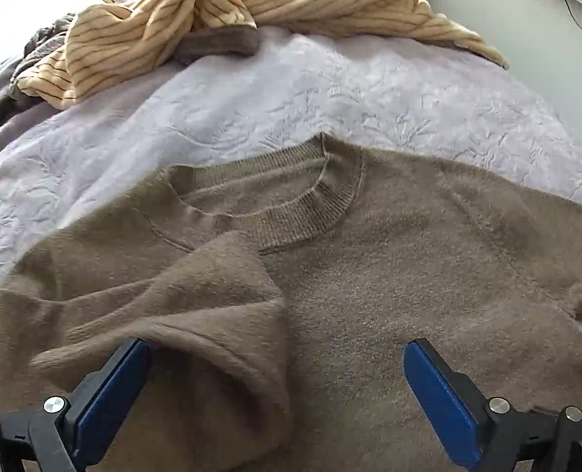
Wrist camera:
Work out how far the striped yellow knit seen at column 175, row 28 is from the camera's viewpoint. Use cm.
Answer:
The camera is 36.9 centimetres from the striped yellow knit seen at column 175, row 28.
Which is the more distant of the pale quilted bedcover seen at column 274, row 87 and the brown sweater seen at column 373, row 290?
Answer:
The pale quilted bedcover, by depth.
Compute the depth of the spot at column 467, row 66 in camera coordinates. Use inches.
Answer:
Around 16.8 inches.
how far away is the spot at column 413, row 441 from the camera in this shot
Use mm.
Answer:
The camera is 147 millimetres from the spot at column 413, row 441.
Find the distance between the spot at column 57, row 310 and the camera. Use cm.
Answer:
Roughly 17.6 centimetres.
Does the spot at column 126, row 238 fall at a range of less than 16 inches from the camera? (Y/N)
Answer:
Y.
